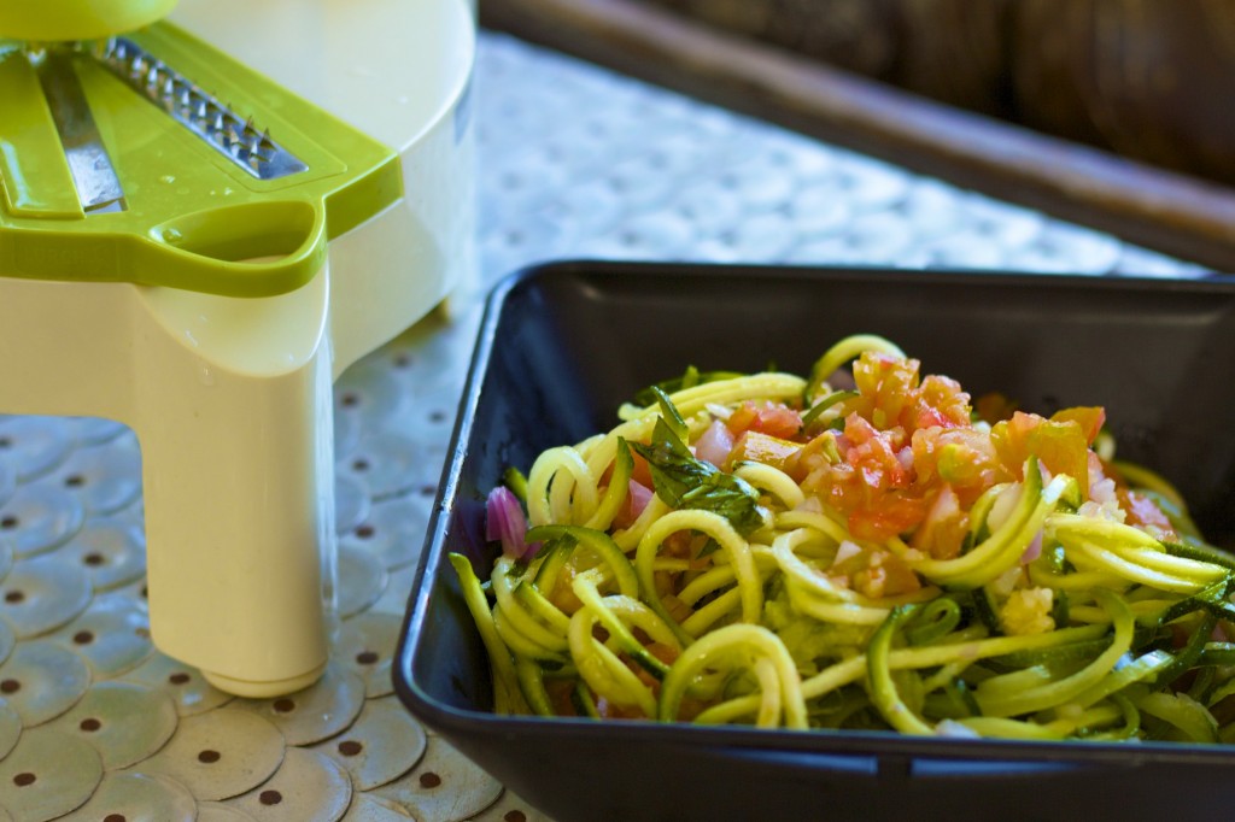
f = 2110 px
- the green herb leaf at [698, 481] distance from viewpoint: 39.3 centimetres
